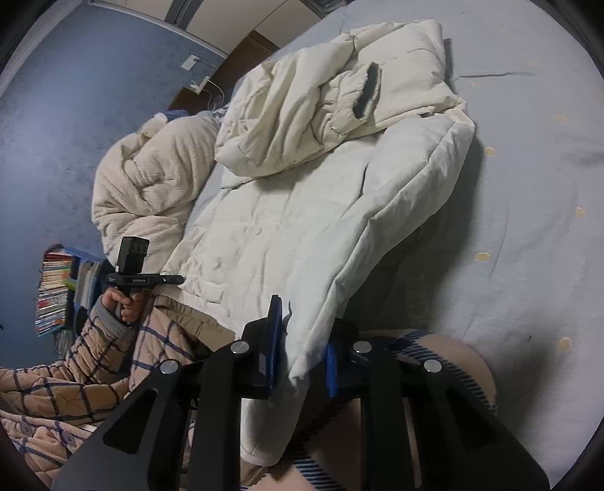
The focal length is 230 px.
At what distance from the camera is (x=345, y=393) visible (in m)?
0.063

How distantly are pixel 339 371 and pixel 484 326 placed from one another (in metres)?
0.145

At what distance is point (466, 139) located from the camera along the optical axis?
0.139 metres

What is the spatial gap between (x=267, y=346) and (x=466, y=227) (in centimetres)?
19.2

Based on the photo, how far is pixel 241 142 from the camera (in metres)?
0.274

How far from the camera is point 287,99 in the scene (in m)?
0.261

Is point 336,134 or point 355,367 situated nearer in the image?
point 355,367

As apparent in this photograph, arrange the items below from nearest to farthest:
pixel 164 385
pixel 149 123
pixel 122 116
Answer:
pixel 164 385
pixel 149 123
pixel 122 116

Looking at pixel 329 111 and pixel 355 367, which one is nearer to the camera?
pixel 355 367

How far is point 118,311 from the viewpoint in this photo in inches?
14.63

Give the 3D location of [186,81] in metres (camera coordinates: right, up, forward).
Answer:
(-0.920, 1.332, 1.355)

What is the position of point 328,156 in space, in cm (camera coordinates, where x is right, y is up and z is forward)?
(3.5, 11.6, 28.5)

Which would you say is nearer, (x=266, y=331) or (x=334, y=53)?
(x=266, y=331)

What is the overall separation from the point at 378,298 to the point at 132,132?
1.820 meters

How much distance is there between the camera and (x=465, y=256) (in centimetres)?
16.5

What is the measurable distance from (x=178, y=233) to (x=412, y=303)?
868 millimetres

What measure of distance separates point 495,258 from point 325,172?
21.5cm

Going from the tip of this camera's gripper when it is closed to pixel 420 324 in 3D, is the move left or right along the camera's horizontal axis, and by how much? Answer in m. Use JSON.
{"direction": "right", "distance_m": 0.101}

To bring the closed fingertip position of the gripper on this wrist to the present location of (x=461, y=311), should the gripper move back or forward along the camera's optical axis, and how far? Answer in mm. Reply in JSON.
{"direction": "forward", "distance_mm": 23}

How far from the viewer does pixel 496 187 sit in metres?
0.156

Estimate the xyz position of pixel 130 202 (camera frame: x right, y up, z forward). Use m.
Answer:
(-0.693, 0.181, 0.757)

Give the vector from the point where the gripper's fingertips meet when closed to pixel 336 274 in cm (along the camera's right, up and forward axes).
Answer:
(1.4, 2.5, -2.9)

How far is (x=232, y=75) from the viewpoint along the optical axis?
1.197 m

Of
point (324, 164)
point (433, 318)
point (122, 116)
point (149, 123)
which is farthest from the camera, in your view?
point (122, 116)

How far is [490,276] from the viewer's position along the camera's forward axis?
5.64 inches

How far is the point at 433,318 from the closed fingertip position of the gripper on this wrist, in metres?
0.119

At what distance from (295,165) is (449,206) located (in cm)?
21.8
